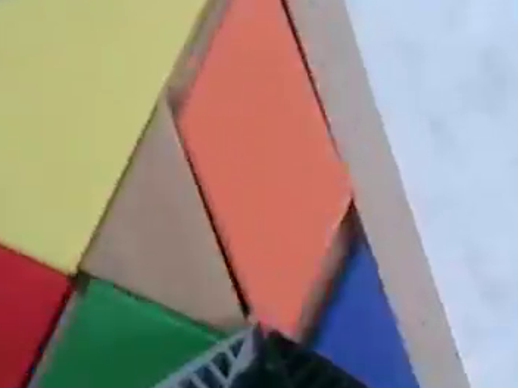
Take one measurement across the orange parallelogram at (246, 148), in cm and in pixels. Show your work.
Actual size ≈ 2.5 cm
Edges: (192, 169), (323, 120)
Apparent size = √((323 - 192)² + (169 - 120)²) = 140 px
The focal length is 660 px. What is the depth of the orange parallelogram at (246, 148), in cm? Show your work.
Depth = focal length × actual size / apparent size = 660 × 2.5 / 140 = 11.8 cm
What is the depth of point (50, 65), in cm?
11.6
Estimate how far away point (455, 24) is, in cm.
13.1
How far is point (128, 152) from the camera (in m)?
0.118
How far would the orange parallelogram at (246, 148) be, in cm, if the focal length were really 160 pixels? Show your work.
Depth = focal length × actual size / apparent size = 160 × 2.5 / 140 = 2.9 cm
